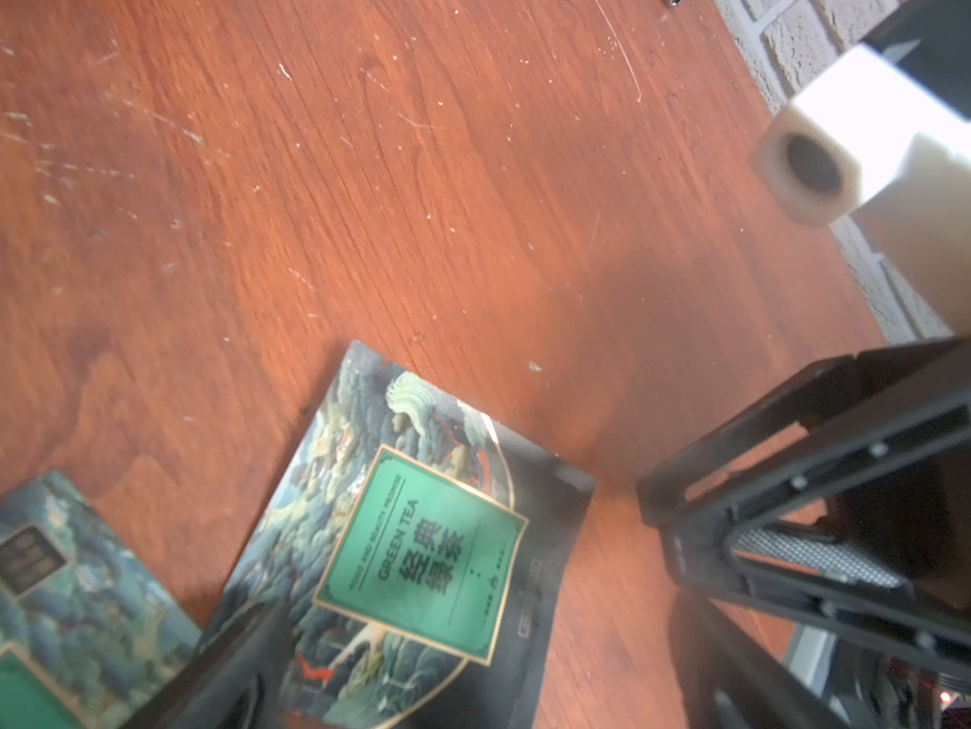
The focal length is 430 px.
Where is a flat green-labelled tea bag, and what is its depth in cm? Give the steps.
Location: (422, 551)
Opposite edges: (267, 503), (547, 645)
Apparent span = √((547 - 267)² + (645 - 503)²) = 314 px
Real span ≈ 9.2 cm
Depth = focal length · real span / apparent span = 430 · 9.2 / 314 = 12.6 cm
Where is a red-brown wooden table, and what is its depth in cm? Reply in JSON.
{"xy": [274, 201], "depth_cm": 13.1}
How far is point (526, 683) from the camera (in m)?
0.127
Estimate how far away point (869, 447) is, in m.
0.095
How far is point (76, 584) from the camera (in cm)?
8.5
